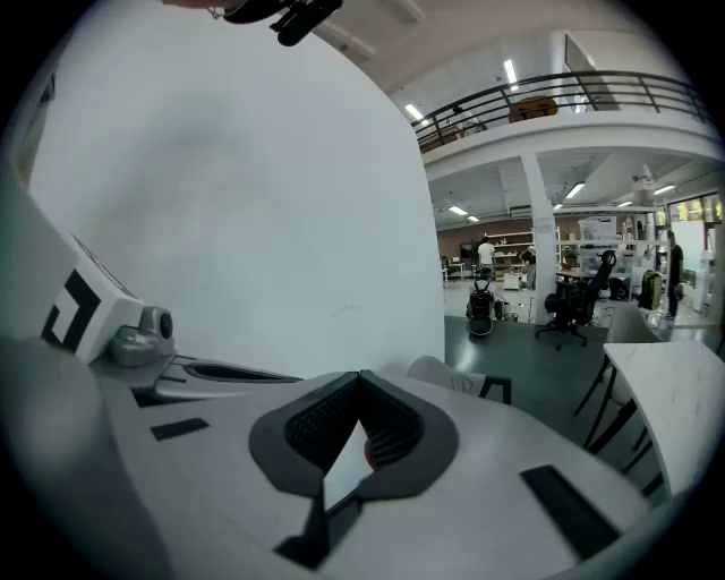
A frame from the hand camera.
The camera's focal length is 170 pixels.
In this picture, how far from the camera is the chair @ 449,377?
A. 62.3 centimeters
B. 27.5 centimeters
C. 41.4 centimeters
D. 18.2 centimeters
A.

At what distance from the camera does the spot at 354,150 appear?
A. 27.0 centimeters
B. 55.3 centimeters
B.

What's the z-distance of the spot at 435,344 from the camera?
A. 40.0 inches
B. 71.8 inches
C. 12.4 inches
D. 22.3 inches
A.

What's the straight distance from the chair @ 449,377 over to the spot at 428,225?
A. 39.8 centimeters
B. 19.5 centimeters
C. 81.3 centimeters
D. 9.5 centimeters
C.

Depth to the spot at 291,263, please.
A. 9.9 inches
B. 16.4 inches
B.

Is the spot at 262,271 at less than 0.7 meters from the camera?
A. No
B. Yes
B.

